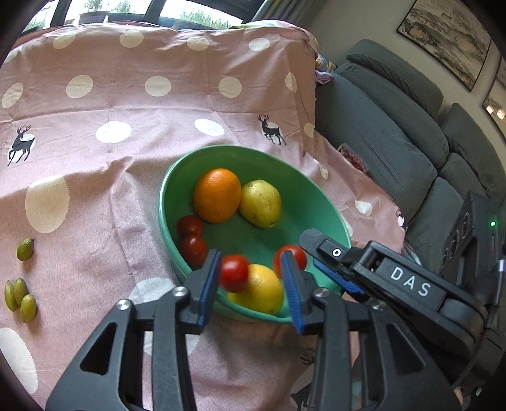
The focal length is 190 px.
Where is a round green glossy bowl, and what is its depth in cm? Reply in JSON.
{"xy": [316, 201], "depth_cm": 24.8}
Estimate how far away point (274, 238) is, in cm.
25.7
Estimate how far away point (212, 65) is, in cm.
42.7
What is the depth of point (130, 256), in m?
0.14
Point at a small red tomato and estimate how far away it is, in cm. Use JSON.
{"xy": [233, 272], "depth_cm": 13.6}
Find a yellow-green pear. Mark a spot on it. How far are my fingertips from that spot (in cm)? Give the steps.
Where the fingertips would meet: pixel (253, 257), depth ≈ 13.1 cm
Yellow-green pear: pixel (260, 203), depth ≈ 23.2 cm
Ahead = object depth − fingertip depth = 23.2 − 13.1 = 10.1 cm
Right of the fingertips ≈ 0.9 cm
Down from the fingertips ≈ -3.9 cm
Straight-line distance = √(ahead² + right² + down²) = √(10.1² + 0.9² + (-3.9)²) = 10.9 cm
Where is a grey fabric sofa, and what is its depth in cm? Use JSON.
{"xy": [396, 132], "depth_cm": 56.9}
